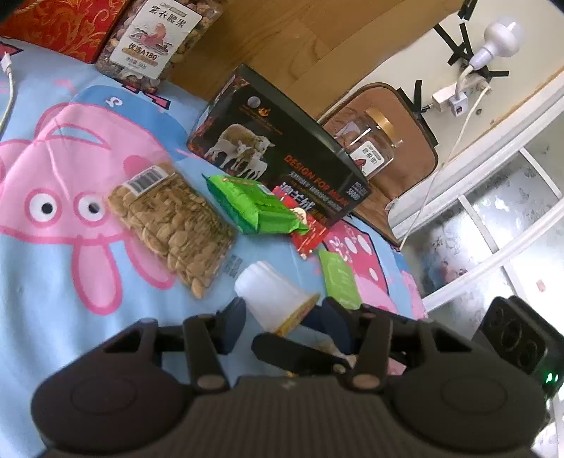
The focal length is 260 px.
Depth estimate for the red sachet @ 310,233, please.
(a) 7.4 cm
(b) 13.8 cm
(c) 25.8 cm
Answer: (c) 25.8 cm
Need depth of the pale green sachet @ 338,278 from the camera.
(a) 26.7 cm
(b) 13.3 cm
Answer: (a) 26.7 cm
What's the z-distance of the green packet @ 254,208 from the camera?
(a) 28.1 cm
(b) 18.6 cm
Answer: (b) 18.6 cm
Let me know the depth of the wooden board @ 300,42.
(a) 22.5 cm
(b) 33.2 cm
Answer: (b) 33.2 cm
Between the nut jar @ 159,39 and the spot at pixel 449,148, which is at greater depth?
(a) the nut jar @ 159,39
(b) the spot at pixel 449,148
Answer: (b) the spot at pixel 449,148
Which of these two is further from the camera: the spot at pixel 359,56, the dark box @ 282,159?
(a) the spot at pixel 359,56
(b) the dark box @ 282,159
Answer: (a) the spot at pixel 359,56
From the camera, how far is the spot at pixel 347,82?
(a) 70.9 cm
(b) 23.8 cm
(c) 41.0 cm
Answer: (c) 41.0 cm
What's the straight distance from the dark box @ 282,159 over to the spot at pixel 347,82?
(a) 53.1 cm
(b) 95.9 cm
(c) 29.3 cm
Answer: (c) 29.3 cm
